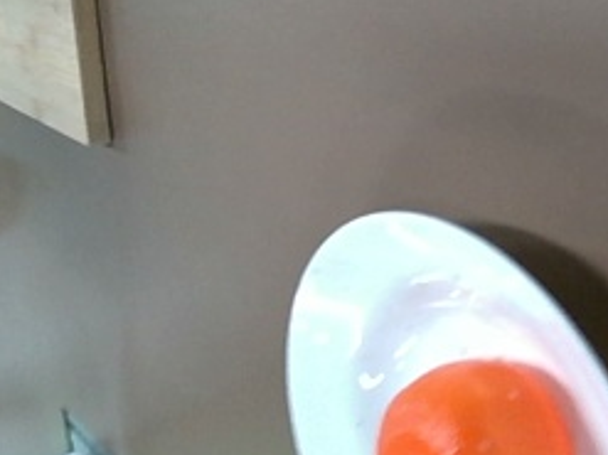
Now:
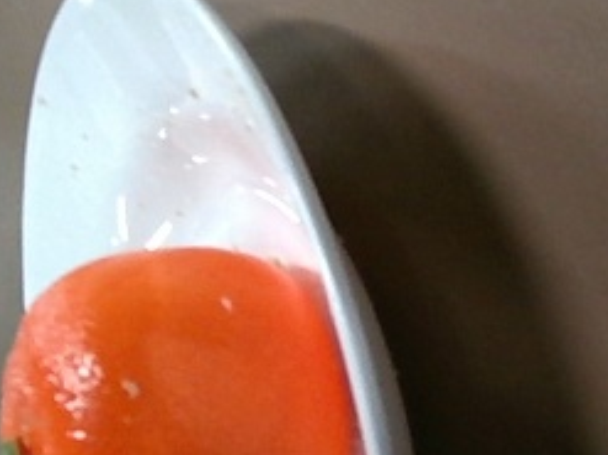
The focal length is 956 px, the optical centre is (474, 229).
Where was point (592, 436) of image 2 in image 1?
out of view
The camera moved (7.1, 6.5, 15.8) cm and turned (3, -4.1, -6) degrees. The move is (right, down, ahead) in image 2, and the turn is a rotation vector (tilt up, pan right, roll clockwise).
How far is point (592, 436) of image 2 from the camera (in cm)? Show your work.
Match in image 1: out of view, so can't triangulate
Depth by eye: about 14.0 cm
